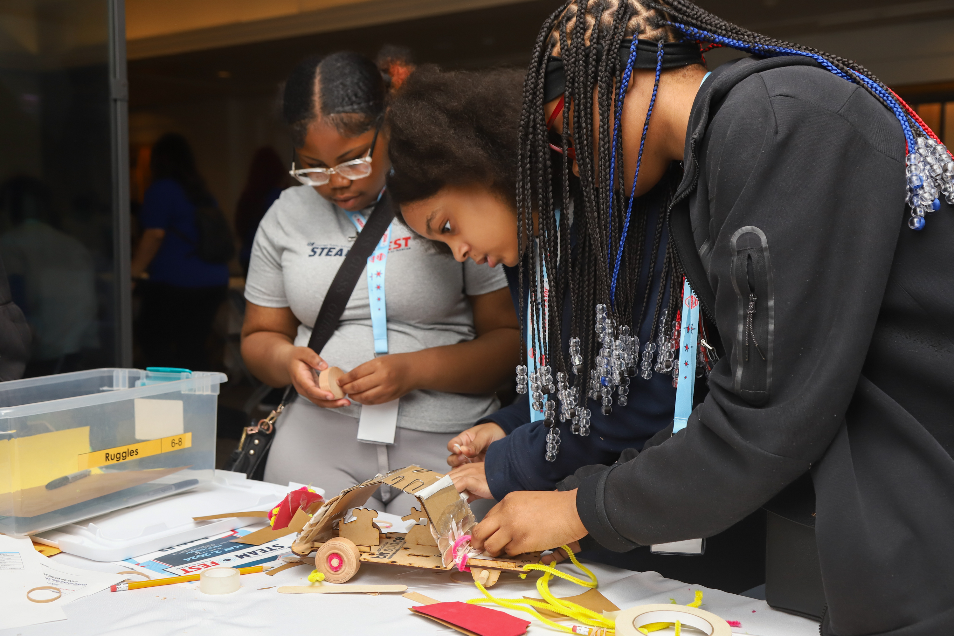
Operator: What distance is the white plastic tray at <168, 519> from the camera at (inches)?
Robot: ~56.0 in
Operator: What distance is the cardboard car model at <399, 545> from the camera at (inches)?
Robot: ~50.1 in
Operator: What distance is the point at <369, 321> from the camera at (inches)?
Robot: ~70.3 in
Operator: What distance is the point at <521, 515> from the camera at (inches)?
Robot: ~47.5 in
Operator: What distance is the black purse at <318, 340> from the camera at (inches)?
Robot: ~71.0 in
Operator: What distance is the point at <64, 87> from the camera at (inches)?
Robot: ~90.4 in
